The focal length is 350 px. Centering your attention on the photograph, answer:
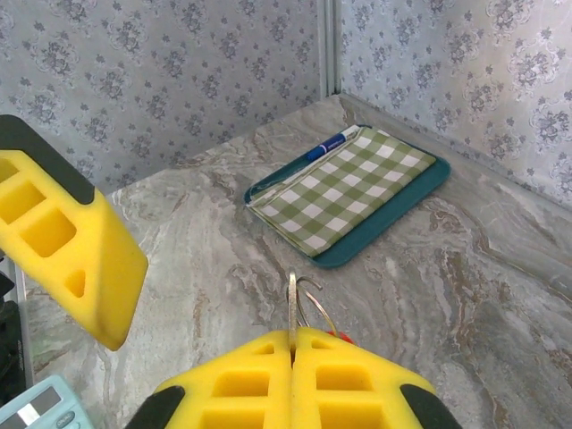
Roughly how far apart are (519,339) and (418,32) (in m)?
0.51

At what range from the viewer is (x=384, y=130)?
0.71 meters

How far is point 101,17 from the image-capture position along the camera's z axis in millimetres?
548

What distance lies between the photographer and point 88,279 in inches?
3.32

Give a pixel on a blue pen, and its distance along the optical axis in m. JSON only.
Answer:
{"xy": [331, 144], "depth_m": 0.659}

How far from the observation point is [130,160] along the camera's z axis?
706 mm

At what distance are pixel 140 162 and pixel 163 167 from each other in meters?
0.05

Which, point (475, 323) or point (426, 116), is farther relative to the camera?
point (426, 116)

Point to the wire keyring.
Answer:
(315,308)

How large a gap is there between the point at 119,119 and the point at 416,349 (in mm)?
621

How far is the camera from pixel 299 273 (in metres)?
0.48

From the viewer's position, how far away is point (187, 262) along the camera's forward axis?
1.707 ft

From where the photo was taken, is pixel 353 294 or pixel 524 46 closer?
pixel 353 294

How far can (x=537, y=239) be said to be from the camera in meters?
0.48

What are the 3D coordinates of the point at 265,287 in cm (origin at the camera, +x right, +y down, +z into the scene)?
(-2.9, 9.8, 47.5)

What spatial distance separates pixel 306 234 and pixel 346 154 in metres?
0.21

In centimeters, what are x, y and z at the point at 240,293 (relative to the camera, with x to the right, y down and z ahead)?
(-6.3, 10.6, 47.2)

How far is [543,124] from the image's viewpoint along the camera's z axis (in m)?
0.51

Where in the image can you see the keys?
(292, 299)
